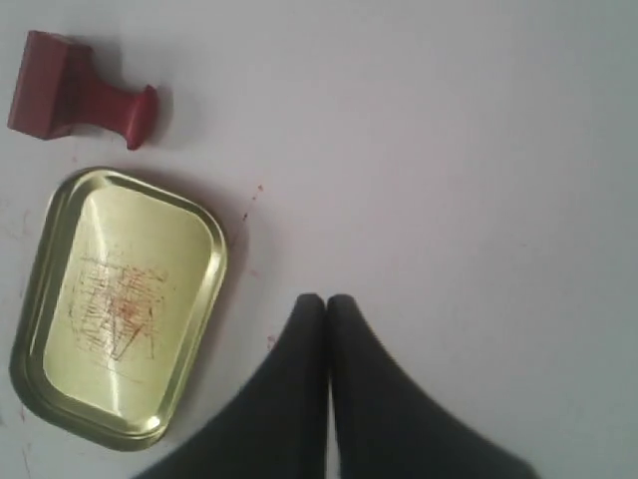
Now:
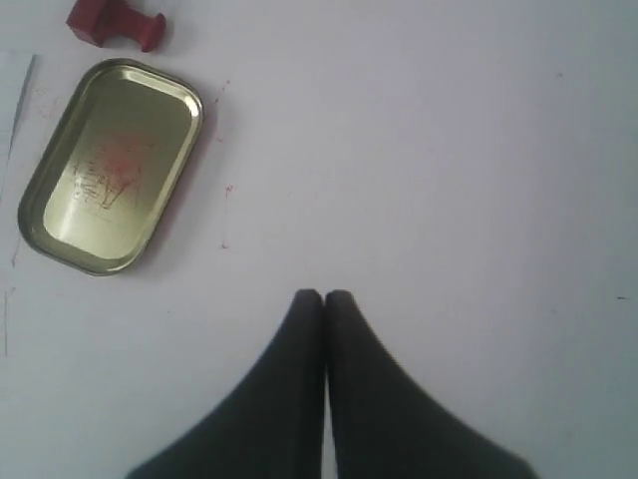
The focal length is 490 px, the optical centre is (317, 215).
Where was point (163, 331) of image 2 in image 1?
out of view
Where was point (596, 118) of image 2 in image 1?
out of view
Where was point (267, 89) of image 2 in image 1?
[317, 193]
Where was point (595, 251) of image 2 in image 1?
out of view
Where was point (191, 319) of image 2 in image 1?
out of view
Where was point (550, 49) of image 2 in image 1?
out of view
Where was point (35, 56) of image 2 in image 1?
out of view
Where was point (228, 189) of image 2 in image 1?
[271, 340]
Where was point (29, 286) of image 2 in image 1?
[48, 445]
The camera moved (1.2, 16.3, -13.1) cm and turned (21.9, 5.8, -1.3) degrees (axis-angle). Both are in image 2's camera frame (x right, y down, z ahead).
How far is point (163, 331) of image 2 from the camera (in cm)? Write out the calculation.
Match in image 1: out of view, so can't triangulate
Depth ≈ 30.9 cm
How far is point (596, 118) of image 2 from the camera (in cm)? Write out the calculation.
Match in image 1: out of view, so can't triangulate
Depth ≈ 33.6 cm
